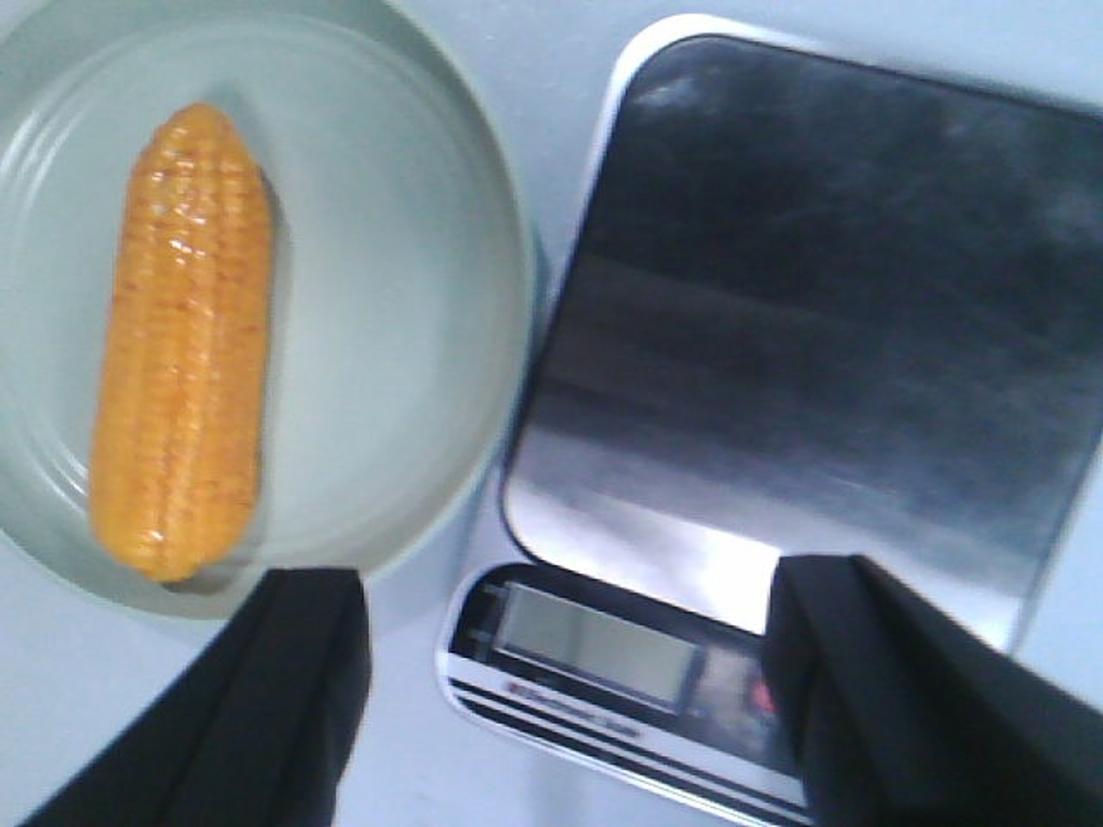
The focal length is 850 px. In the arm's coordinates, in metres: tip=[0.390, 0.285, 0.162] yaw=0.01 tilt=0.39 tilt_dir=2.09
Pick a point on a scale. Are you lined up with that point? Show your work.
Scale: pixel (824, 340)
Going straight down, the gripper lands at: (645, 504)
Gap right in the picture ≈ 0.045 m
Gap up in the picture ≈ 0.041 m
Picture right, in the arm's axes = (cos(yaw), sin(yaw)) = (cos(0.01), sin(0.01)) = (1.000, 0.010)
Picture up, in the arm's axes = (-sin(yaw), cos(yaw)) = (-0.010, 1.000)
Move = gap right * picture right + gap up * picture up = 0.045 * (1.000, 0.010) + 0.041 * (-0.010, 1.000) = (0.045, 0.041) m
New position = tip + move = (0.390, 0.285) + (0.045, 0.041) = (0.435, 0.326) m
Length of the move = sqrt(0.045^2 + 0.041^2) = 0.061 m
Lined up (within 0.02 m)? 0.061 >= 0.02, so no
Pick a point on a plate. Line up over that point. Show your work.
Plate: pixel (404, 250)
Going straight down, the gripper lands at: (645, 504)
Gap right in the picture ≈ -0.073 m
Gap up in the picture ≈ 0.074 m
Picture right, in the arm's axes = (cos(yaw), sin(yaw)) = (cos(0.01), sin(0.01)) = (1.000, 0.010)
Picture up, in the arm's axes = (-sin(yaw), cos(yaw)) = (-0.010, 1.000)
Move = gap right * picture right + gap up * picture up = -0.073 * (1.000, 0.010) + 0.074 * (-0.010, 1.000) = (-0.074, 0.073) m
New position = tip + move = (0.390, 0.285) + (-0.074, 0.073) = (0.316, 0.358) m
Length of the move = sqrt((-0.074)^2 + 0.073^2) = 0.104 m
Lined up already (within 0.02 m)? 0.104 >= 0.02, so no
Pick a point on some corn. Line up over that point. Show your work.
Corn: pixel (174, 469)
Going straight down, the gripper lands at: (645, 504)
Gap right in the picture ≈ -0.129 m
Gap up in the picture ≈ 0.011 m
Picture right, in the arm's axes = (cos(yaw), sin(yaw)) = (cos(0.01), sin(0.01)) = (1.000, 0.010)
Picture up, in the arm's axes = (-sin(yaw), cos(yaw)) = (-0.010, 1.000)
Move = gap right * picture right + gap up * picture up = -0.129 * (1.000, 0.010) + 0.011 * (-0.010, 1.000) = (-0.129, 0.010) m
New position = tip + move = (0.390, 0.285) + (-0.129, 0.010) = (0.261, 0.295) m
Length of the move = sqrt((-0.129)^2 + 0.010^2) = 0.129 m
Lined up already (within 0.02 m)? 0.129 >= 0.02, so no
